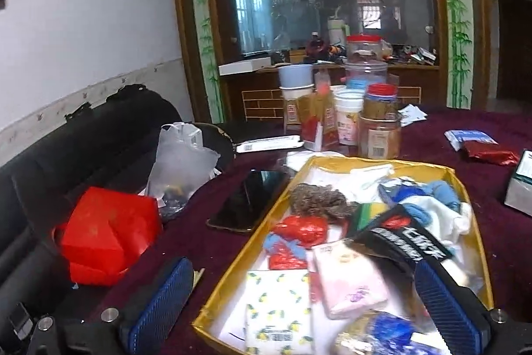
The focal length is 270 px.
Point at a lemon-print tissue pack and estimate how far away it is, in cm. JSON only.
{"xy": [280, 312], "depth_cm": 18.9}
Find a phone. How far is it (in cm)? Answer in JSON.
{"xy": [248, 198], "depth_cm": 39.4}
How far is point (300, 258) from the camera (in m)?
0.244
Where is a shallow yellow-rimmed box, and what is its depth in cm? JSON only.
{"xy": [241, 260], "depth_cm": 24.2}
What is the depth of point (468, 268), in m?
0.236
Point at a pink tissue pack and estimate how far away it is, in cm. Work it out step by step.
Pixel: (347, 281)
Edges: (318, 286), (378, 268)
Span in the image = √((378 - 318)² + (286 - 268)²) = 63 px
True span ≈ 5.6 cm
Distance from the camera = focal length × true span / span in the image = 270 × 5.6 / 63 = 24.0 cm
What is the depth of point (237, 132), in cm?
136.7
